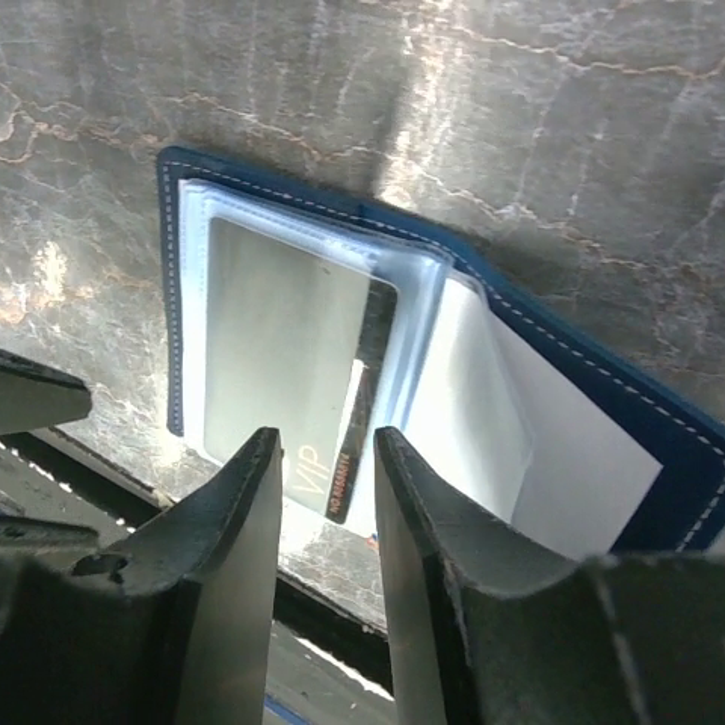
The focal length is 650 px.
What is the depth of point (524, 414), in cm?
15.6
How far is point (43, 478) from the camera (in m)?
0.30
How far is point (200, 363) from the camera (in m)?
0.20
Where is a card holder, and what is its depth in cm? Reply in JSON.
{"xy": [552, 431], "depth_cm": 15.5}
